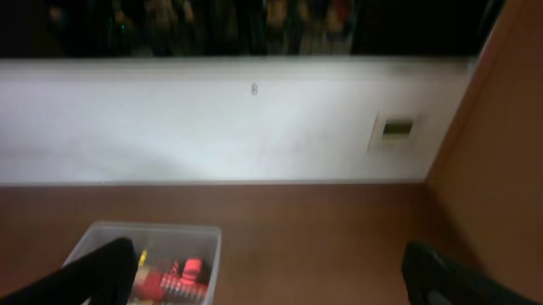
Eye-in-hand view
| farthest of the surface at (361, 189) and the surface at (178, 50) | The surface at (361, 189) |
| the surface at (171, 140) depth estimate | 79.9 cm |
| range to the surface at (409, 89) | 72.5 cm |
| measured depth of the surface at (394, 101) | 74.5 cm |
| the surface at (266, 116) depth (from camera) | 76.0 cm |
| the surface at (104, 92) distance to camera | 70.1 cm |
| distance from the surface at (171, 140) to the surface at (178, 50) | 25.4 cm |
